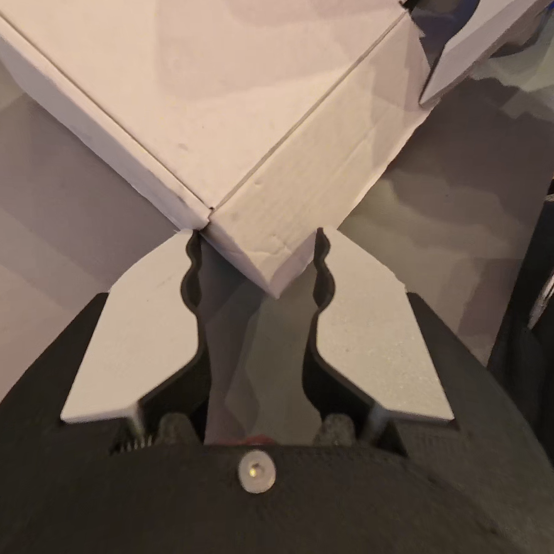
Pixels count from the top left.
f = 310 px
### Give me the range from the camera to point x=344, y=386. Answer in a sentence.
Seen from the camera, point x=344, y=386 lies at a depth of 6.8 cm.

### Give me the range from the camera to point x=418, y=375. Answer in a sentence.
Seen from the camera, point x=418, y=375 lies at a depth of 7.1 cm.

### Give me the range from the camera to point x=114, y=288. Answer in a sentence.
Seen from the camera, point x=114, y=288 lies at a depth of 9.0 cm.

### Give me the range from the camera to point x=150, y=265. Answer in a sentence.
Seen from the camera, point x=150, y=265 lies at a depth of 9.9 cm.

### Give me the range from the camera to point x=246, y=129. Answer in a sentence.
Seen from the camera, point x=246, y=129 lies at a depth of 11.8 cm.

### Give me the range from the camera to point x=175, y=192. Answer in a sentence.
Seen from the camera, point x=175, y=192 lies at a depth of 10.8 cm.

